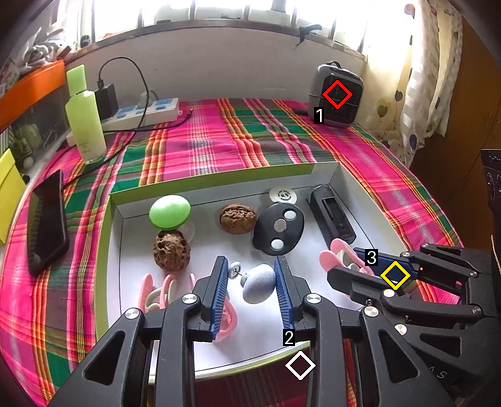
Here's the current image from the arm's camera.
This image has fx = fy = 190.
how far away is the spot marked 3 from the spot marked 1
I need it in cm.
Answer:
34.9
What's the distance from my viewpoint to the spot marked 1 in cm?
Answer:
30.2
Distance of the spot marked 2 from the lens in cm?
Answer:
10.0
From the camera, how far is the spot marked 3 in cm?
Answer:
10.5
